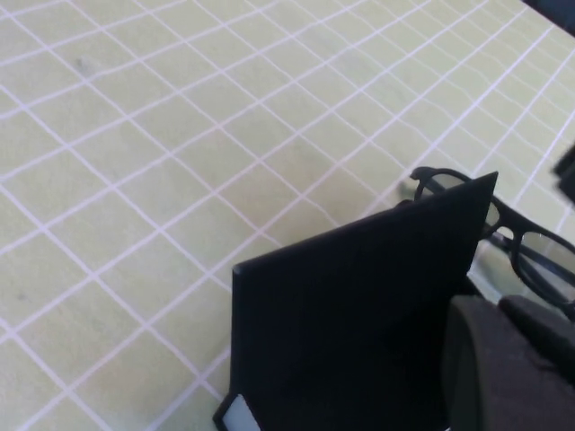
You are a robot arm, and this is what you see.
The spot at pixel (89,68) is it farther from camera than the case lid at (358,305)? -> yes
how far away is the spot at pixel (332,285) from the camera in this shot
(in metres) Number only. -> 0.238
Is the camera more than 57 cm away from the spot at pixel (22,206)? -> no
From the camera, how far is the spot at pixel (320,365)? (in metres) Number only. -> 0.268
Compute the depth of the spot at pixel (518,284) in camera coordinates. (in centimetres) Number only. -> 38.9
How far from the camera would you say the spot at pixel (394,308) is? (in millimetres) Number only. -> 287
